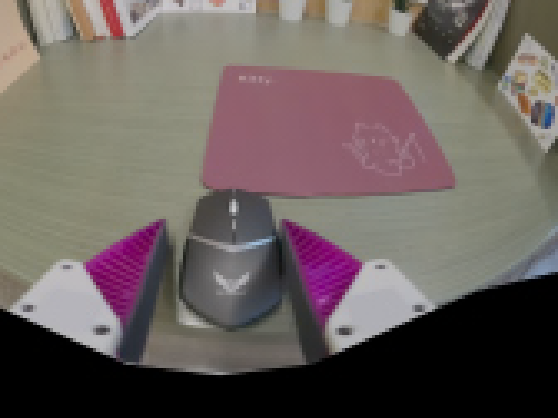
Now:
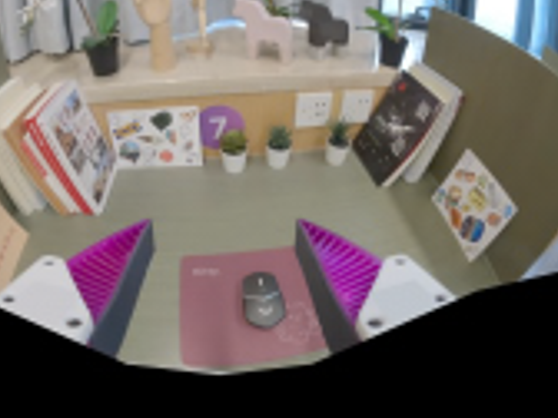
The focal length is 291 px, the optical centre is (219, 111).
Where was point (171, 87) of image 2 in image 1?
out of view
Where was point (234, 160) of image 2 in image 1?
[293, 3]
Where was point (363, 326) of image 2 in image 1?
on the gripper
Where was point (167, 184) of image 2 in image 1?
[215, 21]
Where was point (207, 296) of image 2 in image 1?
[254, 102]
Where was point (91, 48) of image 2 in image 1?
out of view
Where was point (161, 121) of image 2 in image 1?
out of view
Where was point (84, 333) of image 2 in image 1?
on the gripper
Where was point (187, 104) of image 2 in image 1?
out of view
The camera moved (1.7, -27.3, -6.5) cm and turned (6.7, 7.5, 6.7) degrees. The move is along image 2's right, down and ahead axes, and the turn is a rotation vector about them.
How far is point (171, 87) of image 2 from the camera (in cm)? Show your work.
Same point in image 1: out of view, so can't triangulate
Depth by eye ≈ 62.4 cm
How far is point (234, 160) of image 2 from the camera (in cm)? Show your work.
Same point in image 1: (293, 3)
Lens distortion: too large to triangulate
Depth by eye ≈ 64.6 cm
